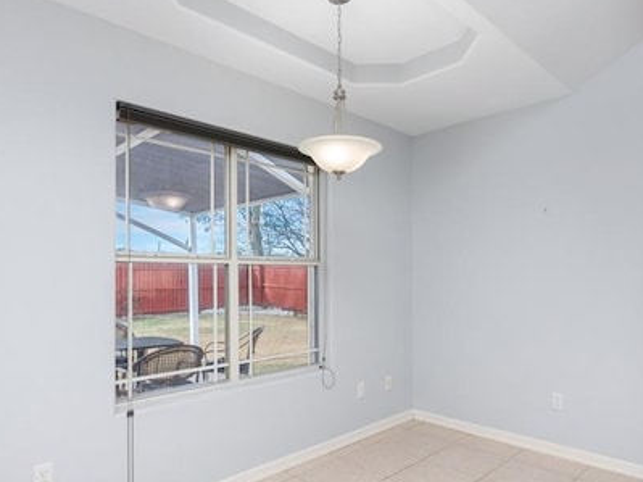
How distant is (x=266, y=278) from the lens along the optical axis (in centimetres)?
322

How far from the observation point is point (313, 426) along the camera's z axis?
10.7ft

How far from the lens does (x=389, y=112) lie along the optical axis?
3.71 metres

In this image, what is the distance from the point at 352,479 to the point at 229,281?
4.76 ft

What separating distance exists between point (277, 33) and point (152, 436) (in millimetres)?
2294

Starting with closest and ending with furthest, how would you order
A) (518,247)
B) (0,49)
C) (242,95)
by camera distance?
(0,49)
(242,95)
(518,247)

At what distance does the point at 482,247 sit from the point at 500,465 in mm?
1573

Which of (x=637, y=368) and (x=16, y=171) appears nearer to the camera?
(x=16, y=171)

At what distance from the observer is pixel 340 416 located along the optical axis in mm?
3472

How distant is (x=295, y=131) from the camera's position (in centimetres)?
329

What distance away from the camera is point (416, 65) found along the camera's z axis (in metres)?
3.18

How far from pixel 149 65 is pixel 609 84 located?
2.85 metres

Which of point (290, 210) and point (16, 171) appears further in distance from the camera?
point (290, 210)

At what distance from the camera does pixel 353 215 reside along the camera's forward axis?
369 centimetres

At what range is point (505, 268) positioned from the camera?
145 inches

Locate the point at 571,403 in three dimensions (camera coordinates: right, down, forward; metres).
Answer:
(1.72, 1.13, 3.32)

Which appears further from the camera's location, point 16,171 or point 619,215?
point 619,215

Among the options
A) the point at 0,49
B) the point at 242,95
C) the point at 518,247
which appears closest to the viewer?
the point at 0,49

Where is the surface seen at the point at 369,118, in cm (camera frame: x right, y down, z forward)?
(37, -95, 384)

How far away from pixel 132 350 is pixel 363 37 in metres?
2.20

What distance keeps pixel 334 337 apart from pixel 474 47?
2051 mm

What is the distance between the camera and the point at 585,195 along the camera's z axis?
332cm

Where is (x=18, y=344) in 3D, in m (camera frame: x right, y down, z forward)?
(-1.31, 0.45, 1.99)
